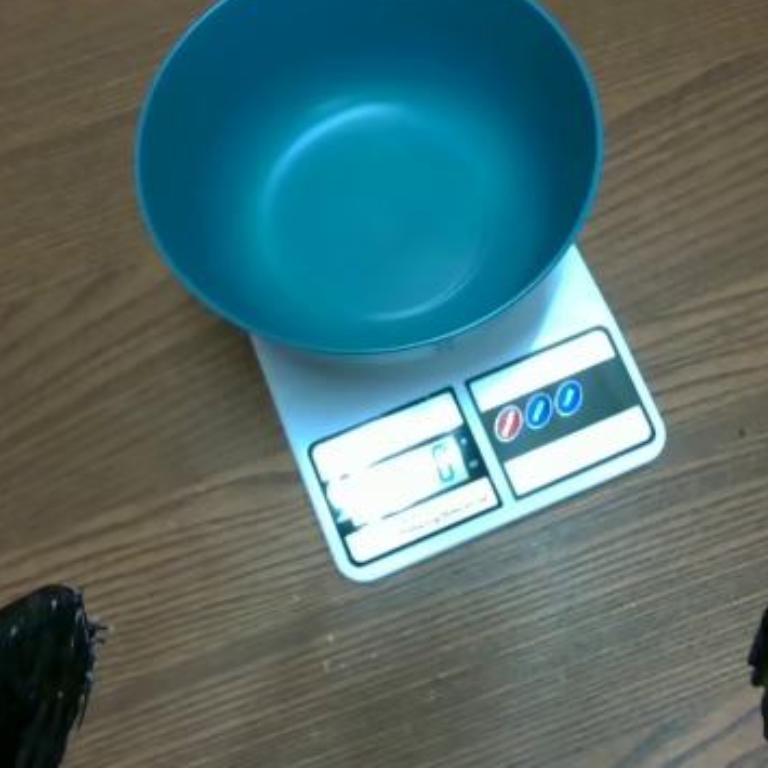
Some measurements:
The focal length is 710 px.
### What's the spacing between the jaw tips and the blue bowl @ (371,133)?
26.6 centimetres.

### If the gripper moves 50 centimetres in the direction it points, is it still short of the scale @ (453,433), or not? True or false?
False.

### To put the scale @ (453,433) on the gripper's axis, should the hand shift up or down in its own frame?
Down.

